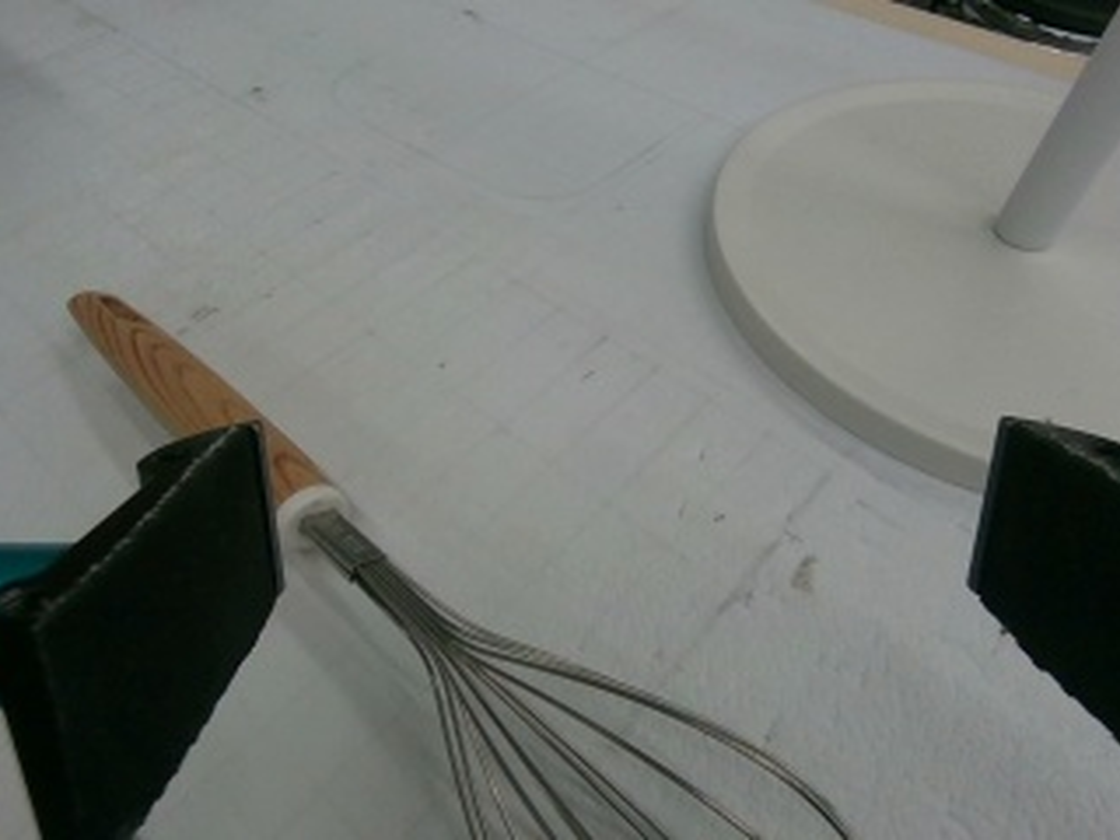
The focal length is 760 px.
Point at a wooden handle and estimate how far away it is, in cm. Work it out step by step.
Pixel: (180, 386)
Edge pixels: (169, 424), (215, 371)
Span in the image = √((215 - 169)² + (424 - 371)²) = 70 px
Physical span ≈ 1.8 cm
Depth = focal length · physical span / span in the image = 760 · 1.8 / 70 = 19.5 cm
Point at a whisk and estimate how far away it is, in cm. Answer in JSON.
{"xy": [554, 778], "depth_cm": 15.6}
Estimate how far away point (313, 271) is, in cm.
25.9
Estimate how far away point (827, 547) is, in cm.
19.0
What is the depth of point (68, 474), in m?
0.21
